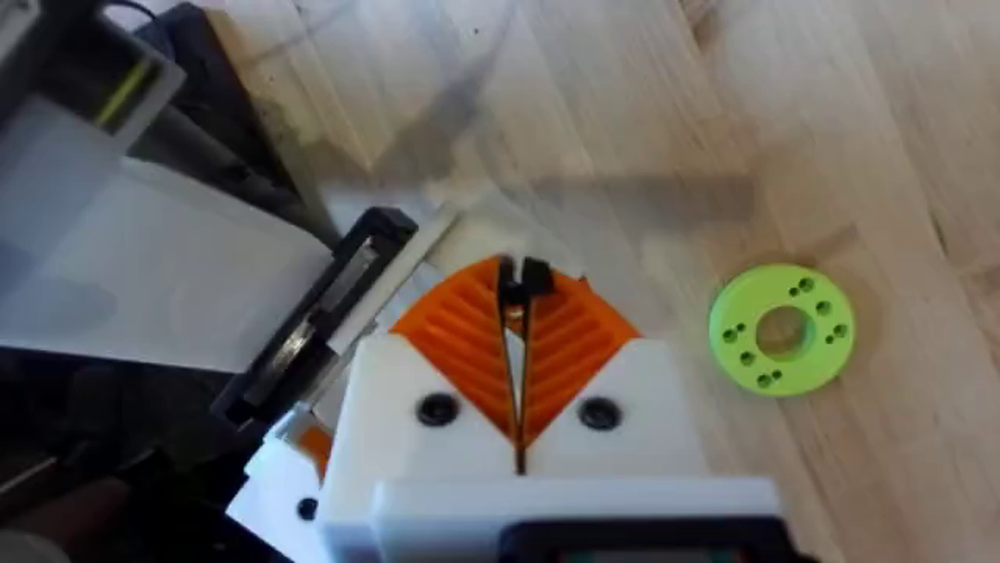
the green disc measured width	9 cm
